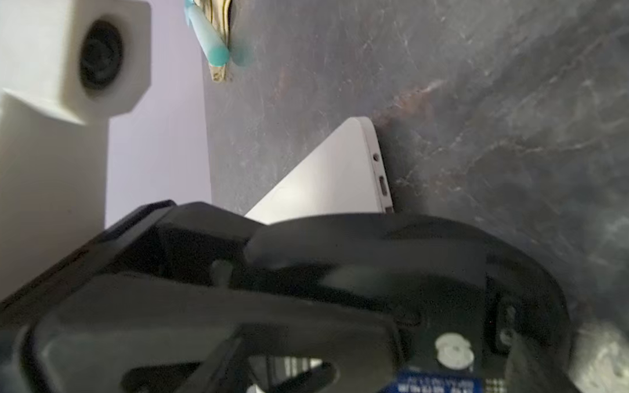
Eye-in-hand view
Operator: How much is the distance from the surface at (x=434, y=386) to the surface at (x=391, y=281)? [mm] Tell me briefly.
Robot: Looks like 33 mm.
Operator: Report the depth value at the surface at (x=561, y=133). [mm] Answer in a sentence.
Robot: The surface at (x=561, y=133) sits about 96 mm away.
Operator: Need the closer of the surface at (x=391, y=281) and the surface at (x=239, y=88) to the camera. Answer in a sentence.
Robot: The surface at (x=391, y=281) is closer to the camera.
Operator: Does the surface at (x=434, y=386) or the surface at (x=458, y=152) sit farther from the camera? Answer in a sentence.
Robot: It would be the surface at (x=458, y=152).
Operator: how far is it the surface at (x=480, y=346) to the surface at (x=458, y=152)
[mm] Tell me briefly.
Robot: About 62 mm, straight-line.
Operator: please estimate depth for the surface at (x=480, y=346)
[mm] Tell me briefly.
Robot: Depth: 98 mm.
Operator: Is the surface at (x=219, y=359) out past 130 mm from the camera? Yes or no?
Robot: No.
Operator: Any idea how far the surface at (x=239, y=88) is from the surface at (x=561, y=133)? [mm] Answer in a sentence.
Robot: It's about 380 mm.
